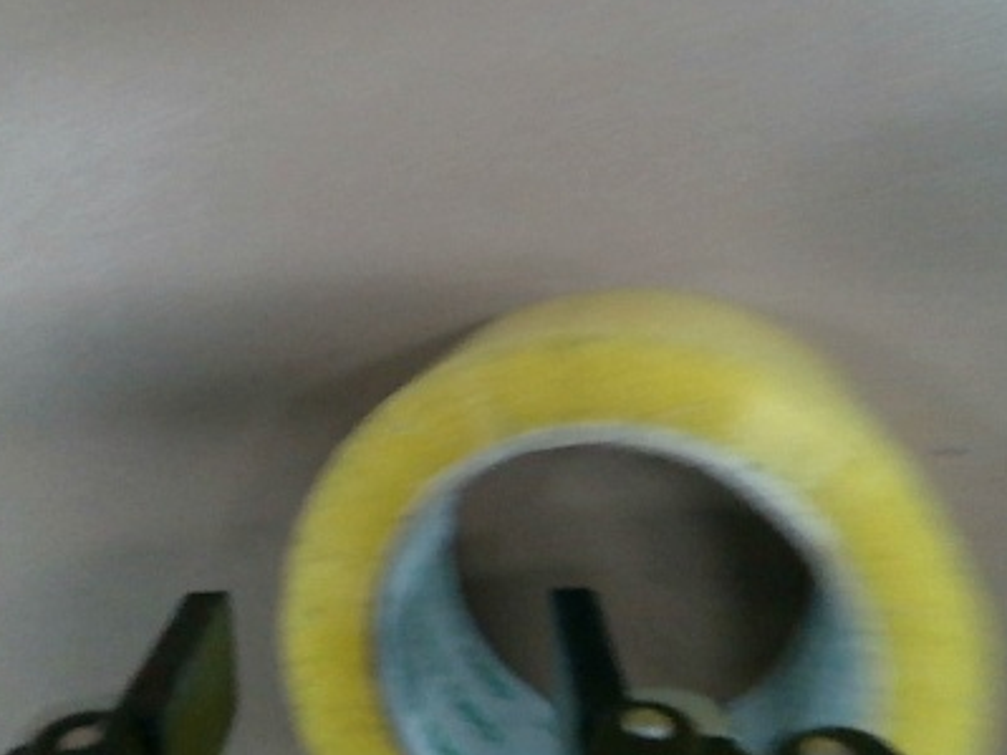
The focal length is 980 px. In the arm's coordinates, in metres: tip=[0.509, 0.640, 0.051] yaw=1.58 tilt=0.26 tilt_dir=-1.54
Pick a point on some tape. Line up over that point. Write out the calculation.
Tape: pixel (430, 741)
Spot straight below the gripper: (403, 612)
Error right in the picture: about 0.004 m
Error up in the picture: about -0.025 m
Picture right, in the arm's axes = (cos(yaw), sin(yaw)) = (cos(1.58), sin(1.58)) = (-0.009, 1.000)
Picture up, in the arm's axes = (-sin(yaw), cos(yaw)) = (-1.000, -0.009)
Move = error right * picture right + error up * picture up = 0.004 * (-0.009, 1.000) + (-0.025) * (-1.000, -0.009) = (0.025, 0.004) m
Goal = tip + move = (0.509, 0.640) + (0.025, 0.004) = (0.534, 0.644) m
Distance to move = sqrt(0.025^2 + 0.004^2) = 0.025 m
Lined up already (within 0.02 m)? 0.025 >= 0.02, so no
